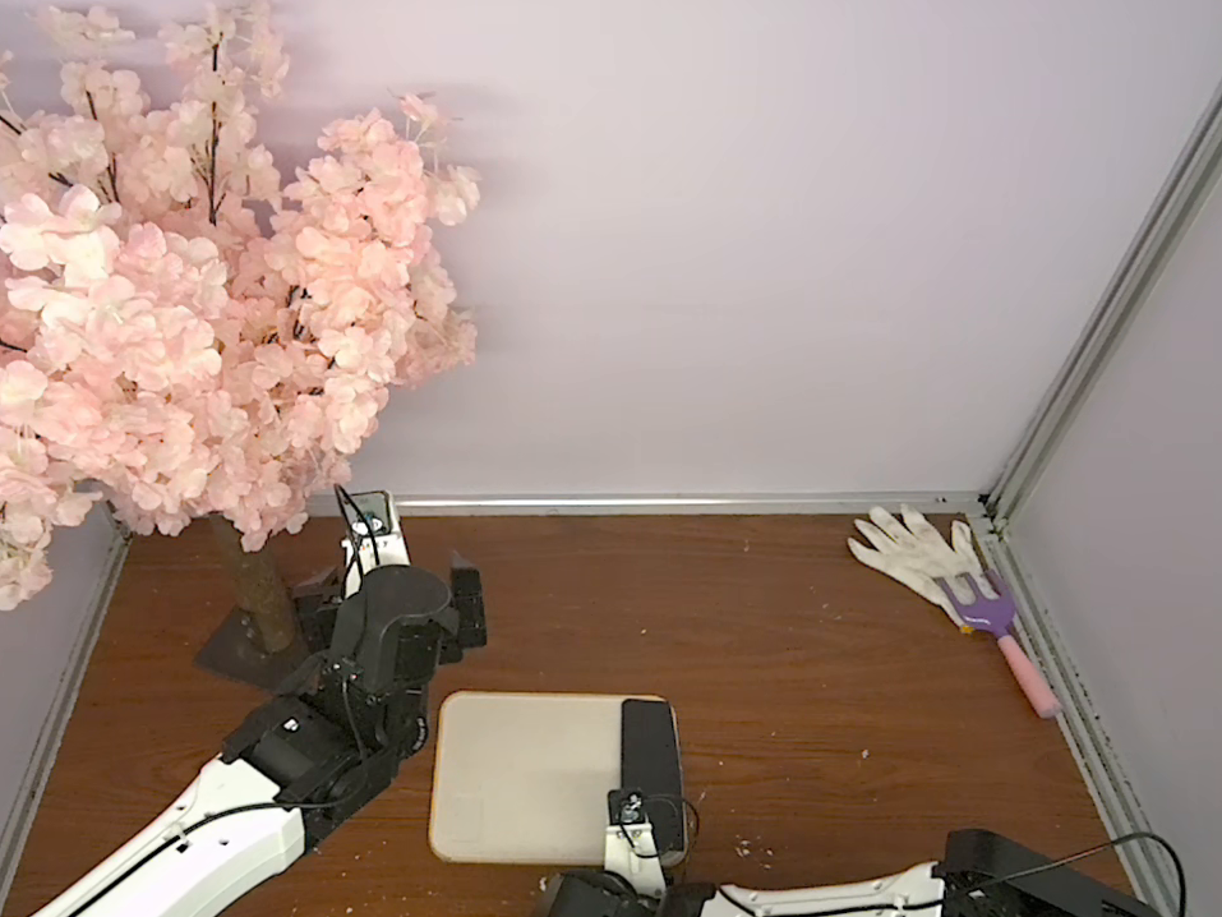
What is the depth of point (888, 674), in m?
1.080
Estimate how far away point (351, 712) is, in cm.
56.3
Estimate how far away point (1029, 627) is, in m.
1.135
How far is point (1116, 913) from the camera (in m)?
0.481
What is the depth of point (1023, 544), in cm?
124.2
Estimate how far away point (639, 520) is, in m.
1.225
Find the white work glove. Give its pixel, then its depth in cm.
(905, 552), 117.9 cm
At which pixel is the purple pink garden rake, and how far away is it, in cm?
(992, 611), 111.1 cm
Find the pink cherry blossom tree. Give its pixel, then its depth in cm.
(157, 282), 55.8 cm
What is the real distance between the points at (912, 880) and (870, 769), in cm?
50.7
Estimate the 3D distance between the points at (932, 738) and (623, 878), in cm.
43.7
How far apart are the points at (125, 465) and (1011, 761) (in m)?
0.925
